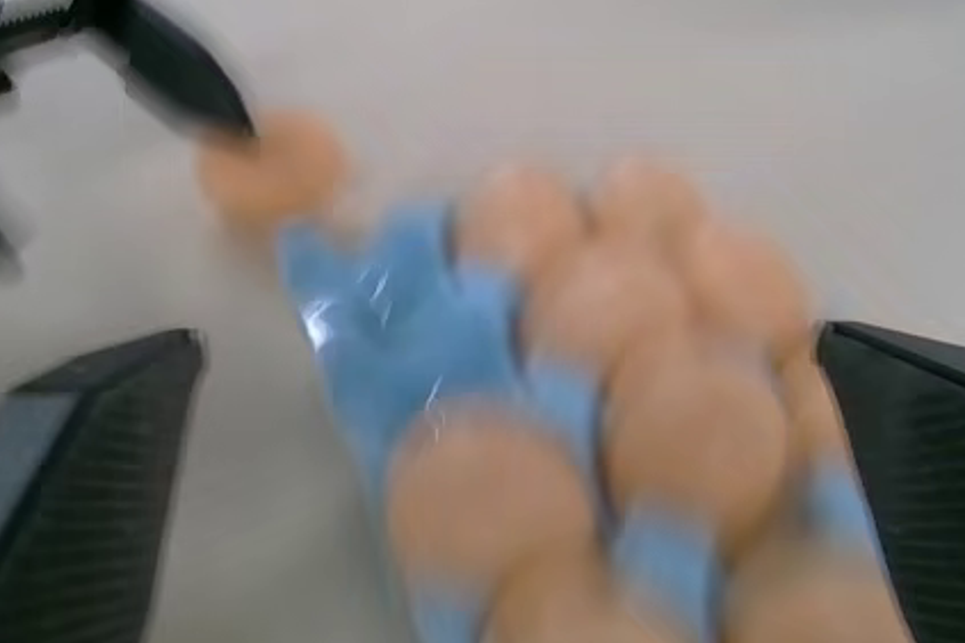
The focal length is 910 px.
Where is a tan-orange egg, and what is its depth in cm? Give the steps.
Pixel: (487, 493)
Endpoints: (389, 526), (566, 458)
Size in the image = sqrt((566 - 389)^2 + (526 - 458)^2) = 190 px
Actual size: about 3.9 cm
Depth = focal length * actual size / size in the image = 910 * 3.9 / 190 = 18.7 cm
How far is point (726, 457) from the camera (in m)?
0.193
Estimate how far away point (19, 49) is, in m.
0.254
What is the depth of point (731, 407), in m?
0.201
